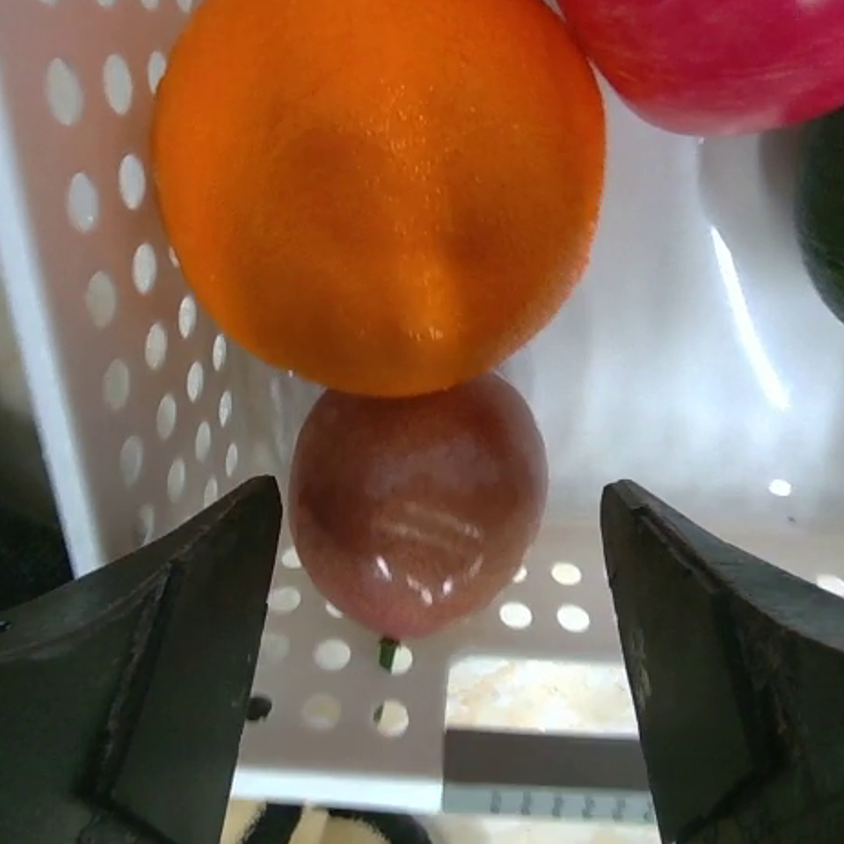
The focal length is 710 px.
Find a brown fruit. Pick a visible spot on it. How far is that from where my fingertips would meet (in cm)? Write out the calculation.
Where the fingertips would meet: at (442, 499), depth ≈ 14.9 cm
Brown fruit: at (418, 493), depth ≈ 14.4 cm
Forward = object depth − fingertip depth = 14.4 − 14.9 = -0.5 cm
Right of the fingertips ≈ -0.5 cm
Down from the fingertips ≈ -0.2 cm
Straight-line distance = √(forward² + right² + down²) = √((-0.5)² + (-0.5)² + (-0.2)²) = 0.7 cm
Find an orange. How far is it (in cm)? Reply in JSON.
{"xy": [378, 137], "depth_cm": 9.8}
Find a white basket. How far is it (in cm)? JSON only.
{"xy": [693, 374], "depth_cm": 18.8}
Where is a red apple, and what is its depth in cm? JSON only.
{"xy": [710, 50], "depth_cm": 9.5}
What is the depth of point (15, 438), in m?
0.205
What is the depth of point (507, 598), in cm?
19.3
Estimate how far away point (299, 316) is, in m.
0.111
